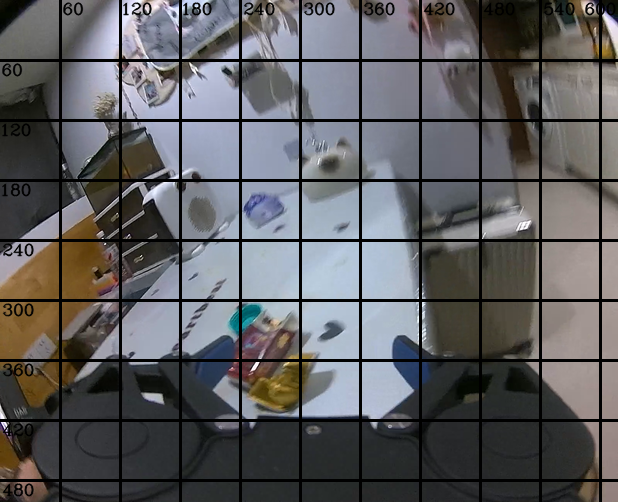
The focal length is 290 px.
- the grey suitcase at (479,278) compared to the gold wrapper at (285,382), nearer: The gold wrapper.
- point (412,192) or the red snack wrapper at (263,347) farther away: Point (412,192).
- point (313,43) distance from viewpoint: 65cm.
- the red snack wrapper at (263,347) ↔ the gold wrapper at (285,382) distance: 6cm.
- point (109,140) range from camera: 72cm.
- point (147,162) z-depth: 87cm.
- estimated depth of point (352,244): 43cm.
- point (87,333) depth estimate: 74cm.
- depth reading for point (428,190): 83cm.
